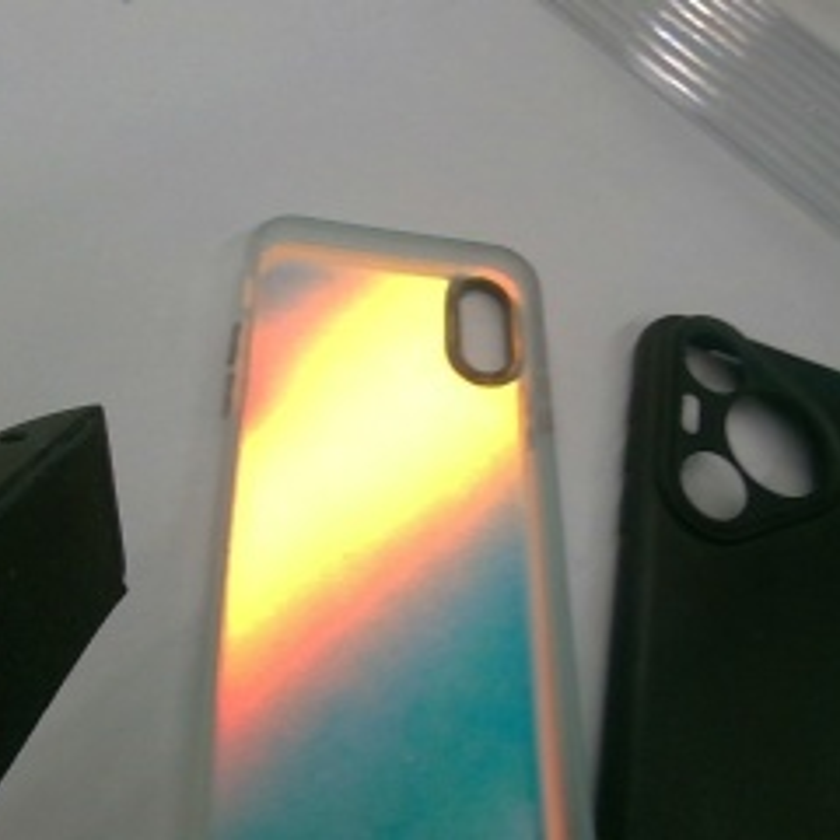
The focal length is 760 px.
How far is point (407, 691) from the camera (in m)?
0.15
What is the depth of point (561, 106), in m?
0.24
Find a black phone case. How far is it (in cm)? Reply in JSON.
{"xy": [771, 729], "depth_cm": 15.7}
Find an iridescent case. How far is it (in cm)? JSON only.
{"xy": [393, 733], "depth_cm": 14.9}
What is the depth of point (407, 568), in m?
0.16
